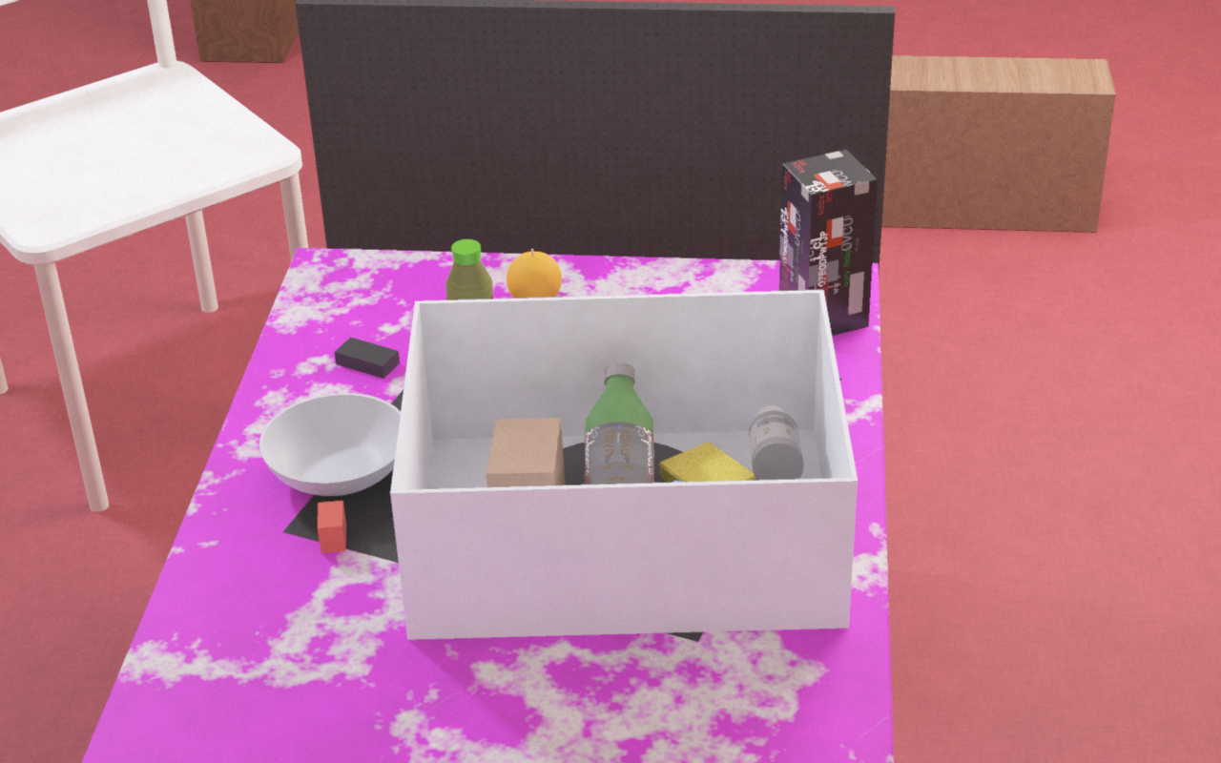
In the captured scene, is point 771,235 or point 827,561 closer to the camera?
point 827,561

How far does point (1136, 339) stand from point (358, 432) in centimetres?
164.5

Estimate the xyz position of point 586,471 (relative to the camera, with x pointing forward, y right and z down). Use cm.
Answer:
(186.1, -2.3, 8.5)

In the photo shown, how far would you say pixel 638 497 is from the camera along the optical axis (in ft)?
5.578

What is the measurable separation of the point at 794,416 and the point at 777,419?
0.431ft

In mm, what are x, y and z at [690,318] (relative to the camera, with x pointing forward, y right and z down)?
(1949, 78, -63)

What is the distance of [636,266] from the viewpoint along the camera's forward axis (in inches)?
90.51

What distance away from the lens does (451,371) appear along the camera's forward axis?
1.983 m

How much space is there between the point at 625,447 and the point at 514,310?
194 millimetres

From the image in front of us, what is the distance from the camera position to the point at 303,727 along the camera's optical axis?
170.8 centimetres

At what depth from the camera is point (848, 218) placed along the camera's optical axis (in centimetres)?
209.0

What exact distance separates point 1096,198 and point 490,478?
1.952 metres

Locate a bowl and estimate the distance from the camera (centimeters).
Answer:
(332, 443), 202.7 centimeters

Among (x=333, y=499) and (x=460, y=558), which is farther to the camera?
(x=333, y=499)

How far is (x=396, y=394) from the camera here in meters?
2.105

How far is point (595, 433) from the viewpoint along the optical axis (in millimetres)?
1868

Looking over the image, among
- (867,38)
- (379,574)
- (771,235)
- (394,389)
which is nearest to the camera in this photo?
(379,574)

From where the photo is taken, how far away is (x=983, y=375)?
3.160m

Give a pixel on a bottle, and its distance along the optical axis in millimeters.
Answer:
(775,445), 1841 millimeters
